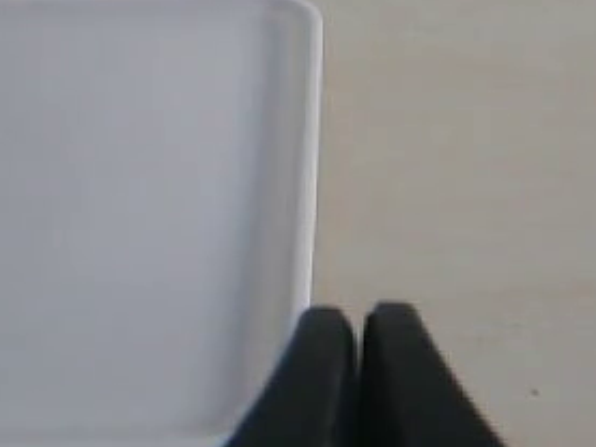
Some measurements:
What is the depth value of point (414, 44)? It's about 0.496 m away.
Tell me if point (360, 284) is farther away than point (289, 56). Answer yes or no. No.
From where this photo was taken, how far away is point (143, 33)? About 0.507 m.
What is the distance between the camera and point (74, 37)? It's roughly 0.508 m from the lens.
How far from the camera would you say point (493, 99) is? Depth: 0.460 m.
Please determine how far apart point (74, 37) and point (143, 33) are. They're about 0.032 m apart.
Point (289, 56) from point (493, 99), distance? 0.097 m
